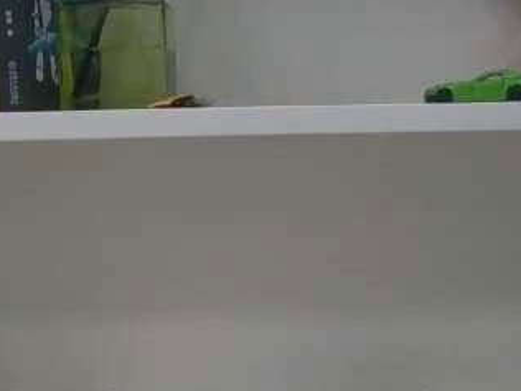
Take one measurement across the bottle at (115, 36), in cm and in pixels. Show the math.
True span ≈ 8.9 cm
Opposite edges: (60, 36), (170, 36)
Apparent span = 170 − 60 = 110 px
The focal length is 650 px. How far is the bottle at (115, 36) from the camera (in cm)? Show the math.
Depth = focal length × true span / apparent span = 650 × 8.9 / 110 = 52.6 cm
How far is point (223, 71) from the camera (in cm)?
64.3
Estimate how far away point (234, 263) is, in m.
0.680
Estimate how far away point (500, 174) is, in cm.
66.4
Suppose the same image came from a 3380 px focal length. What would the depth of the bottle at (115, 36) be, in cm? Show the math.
Depth = focal length × true span / apparent span = 3380 × 8.9 / 110 = 273.5 cm
